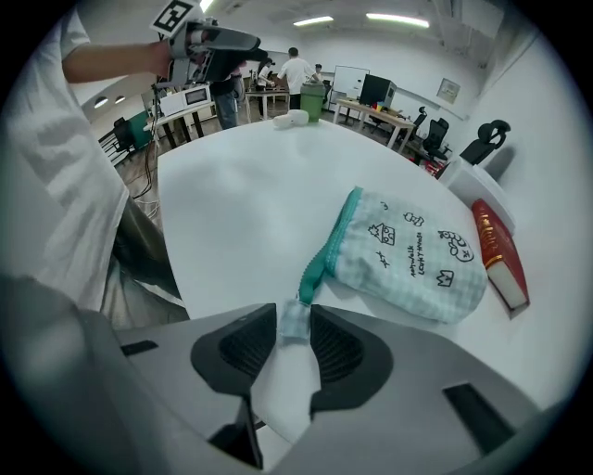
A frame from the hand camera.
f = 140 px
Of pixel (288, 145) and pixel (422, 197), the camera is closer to pixel (422, 197).
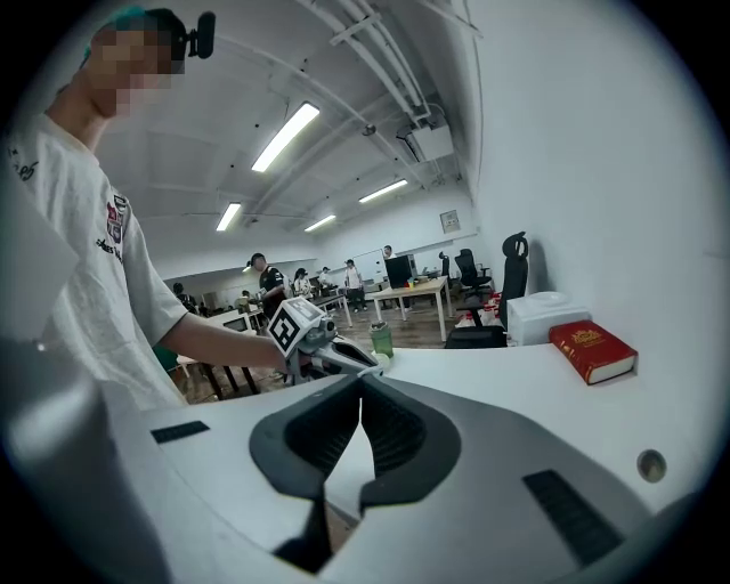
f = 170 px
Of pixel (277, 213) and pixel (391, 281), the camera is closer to pixel (391, 281).
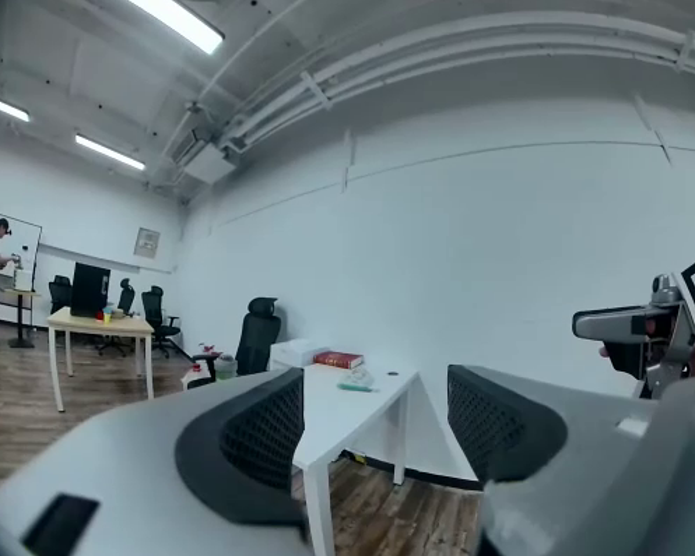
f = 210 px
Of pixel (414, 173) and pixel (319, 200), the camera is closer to pixel (414, 173).
